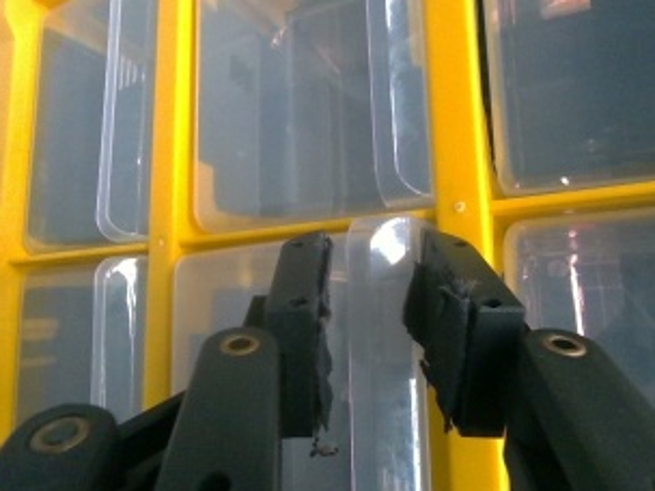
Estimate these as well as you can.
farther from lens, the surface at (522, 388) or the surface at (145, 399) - The surface at (145, 399).
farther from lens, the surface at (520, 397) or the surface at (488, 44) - The surface at (488, 44).
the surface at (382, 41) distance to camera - 118 mm.
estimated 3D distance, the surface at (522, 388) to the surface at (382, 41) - 89 mm.
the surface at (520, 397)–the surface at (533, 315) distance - 43 mm.
